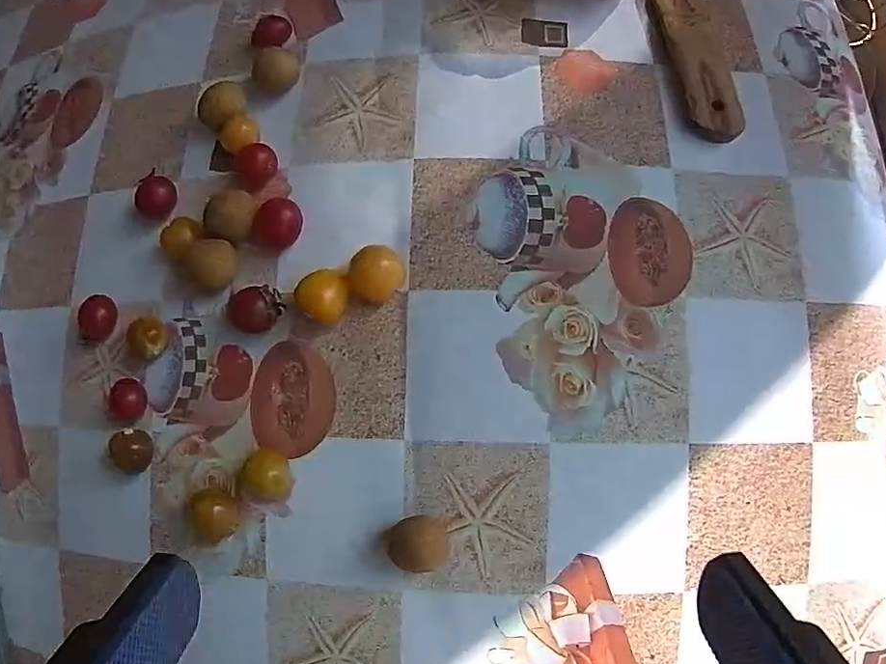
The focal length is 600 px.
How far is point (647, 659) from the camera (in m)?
0.23
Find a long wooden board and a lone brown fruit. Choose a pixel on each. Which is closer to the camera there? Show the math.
Long wooden board: pixel (693, 51), depth ≈ 25.3 cm
Lone brown fruit: pixel (418, 543), depth ≈ 22.8 cm
Depths: 22.8 < 25.3
Closer to the camera: lone brown fruit
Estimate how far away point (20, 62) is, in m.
0.30
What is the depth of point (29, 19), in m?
0.30
